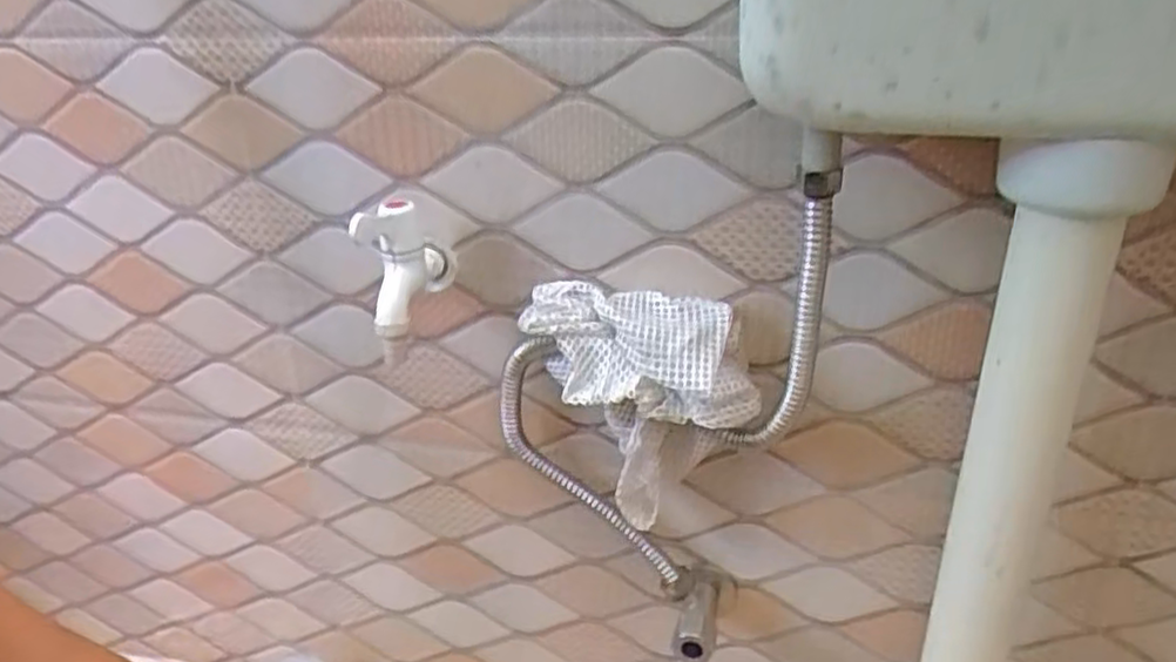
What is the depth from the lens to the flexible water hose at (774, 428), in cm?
54.4
